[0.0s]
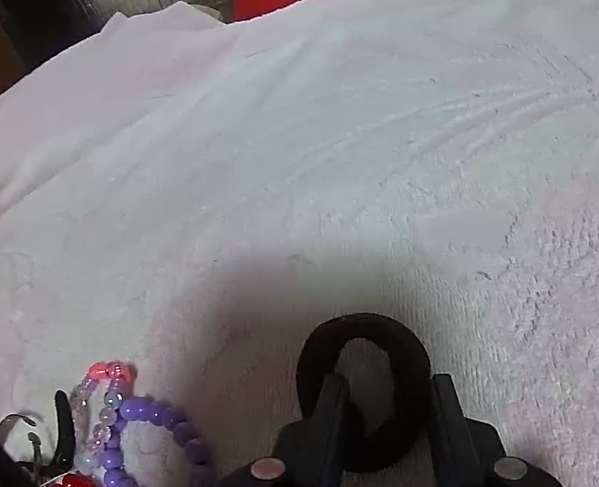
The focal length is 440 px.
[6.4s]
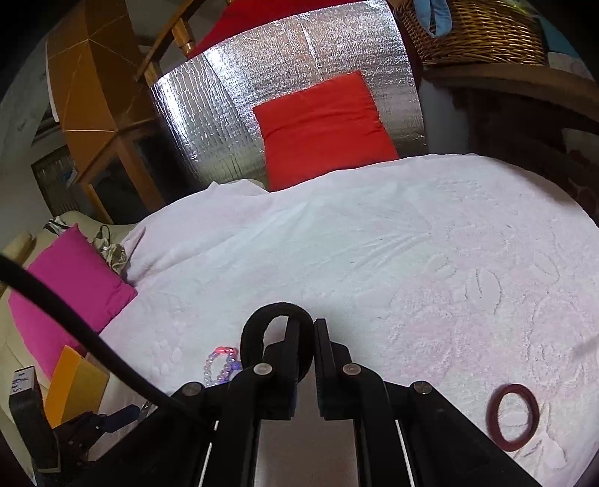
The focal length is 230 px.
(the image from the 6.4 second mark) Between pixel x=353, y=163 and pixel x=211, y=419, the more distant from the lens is pixel x=353, y=163.
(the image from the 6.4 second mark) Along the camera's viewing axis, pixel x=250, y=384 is 7 cm out.
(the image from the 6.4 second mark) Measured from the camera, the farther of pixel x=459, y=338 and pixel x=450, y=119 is pixel x=450, y=119.
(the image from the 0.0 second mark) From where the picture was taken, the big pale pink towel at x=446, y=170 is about 18 cm away.
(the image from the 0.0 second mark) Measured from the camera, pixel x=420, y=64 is 26 cm away.
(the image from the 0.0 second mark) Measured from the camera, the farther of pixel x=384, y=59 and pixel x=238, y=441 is pixel x=384, y=59.
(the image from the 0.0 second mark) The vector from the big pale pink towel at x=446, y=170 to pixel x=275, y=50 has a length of 25 cm.
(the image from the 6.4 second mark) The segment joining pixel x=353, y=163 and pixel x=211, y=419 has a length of 65 cm.
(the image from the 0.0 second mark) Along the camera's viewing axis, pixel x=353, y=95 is 26 cm out.
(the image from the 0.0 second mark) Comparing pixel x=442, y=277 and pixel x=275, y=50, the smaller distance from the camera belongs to pixel x=442, y=277.
